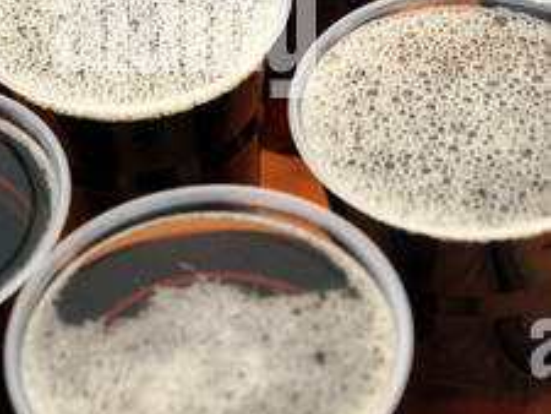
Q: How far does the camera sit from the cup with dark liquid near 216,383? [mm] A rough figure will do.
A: 503 mm
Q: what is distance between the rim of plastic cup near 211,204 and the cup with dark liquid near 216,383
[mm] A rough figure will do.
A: 54 mm
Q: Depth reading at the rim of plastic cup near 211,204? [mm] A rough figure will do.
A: 540 mm
